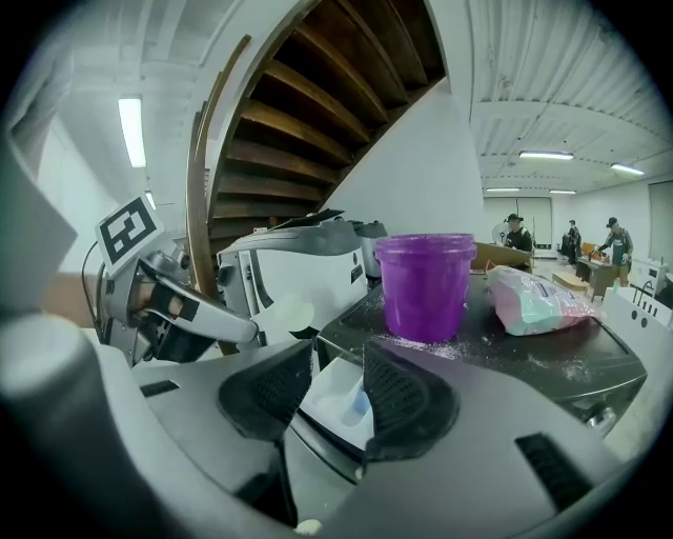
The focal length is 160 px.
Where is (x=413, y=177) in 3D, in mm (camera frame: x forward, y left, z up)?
(1311, -733, 830)

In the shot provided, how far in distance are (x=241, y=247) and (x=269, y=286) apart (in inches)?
8.20

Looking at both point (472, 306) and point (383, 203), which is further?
point (383, 203)

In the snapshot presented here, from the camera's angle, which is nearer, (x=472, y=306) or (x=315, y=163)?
(x=472, y=306)

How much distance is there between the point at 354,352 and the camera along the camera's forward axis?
227 millimetres

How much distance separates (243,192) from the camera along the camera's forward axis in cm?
111.0

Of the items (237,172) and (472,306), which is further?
(237,172)

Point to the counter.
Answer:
(547, 359)

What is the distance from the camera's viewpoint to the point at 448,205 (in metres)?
1.243

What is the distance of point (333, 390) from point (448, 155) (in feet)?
5.907

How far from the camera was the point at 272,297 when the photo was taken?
546mm

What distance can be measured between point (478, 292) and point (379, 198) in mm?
1416

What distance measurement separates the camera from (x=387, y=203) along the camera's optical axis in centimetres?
151.7

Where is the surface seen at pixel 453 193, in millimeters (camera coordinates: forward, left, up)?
(1188, -1071, 656)

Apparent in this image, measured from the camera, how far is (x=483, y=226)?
116.9cm

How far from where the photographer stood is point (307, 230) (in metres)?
0.546

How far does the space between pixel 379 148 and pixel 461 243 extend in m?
1.697

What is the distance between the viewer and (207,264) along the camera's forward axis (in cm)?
115.0
